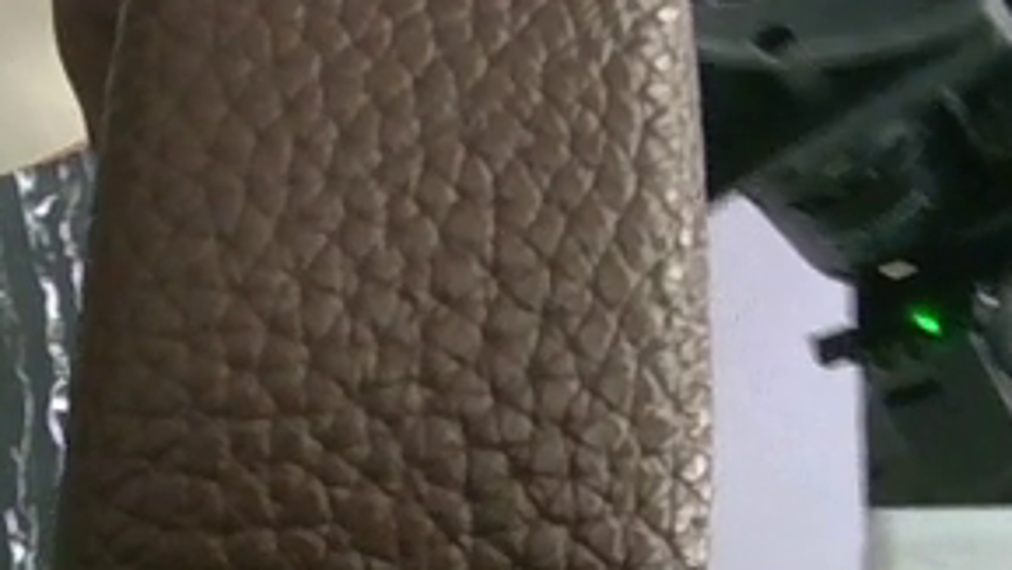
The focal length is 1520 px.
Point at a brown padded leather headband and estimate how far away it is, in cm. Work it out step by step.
Location: (383, 515)
Opposite edges: (71, 438), (705, 445)
Span in pixels = sqrt((705 - 71)**2 + (445 - 438)**2) = 634 px
Real span ~ 3.2 cm
Depth = focal length * real span / span in pixels = 1520 * 3.2 / 634 = 7.7 cm
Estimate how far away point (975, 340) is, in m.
0.412
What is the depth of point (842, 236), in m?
0.405
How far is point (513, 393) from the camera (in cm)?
7.5
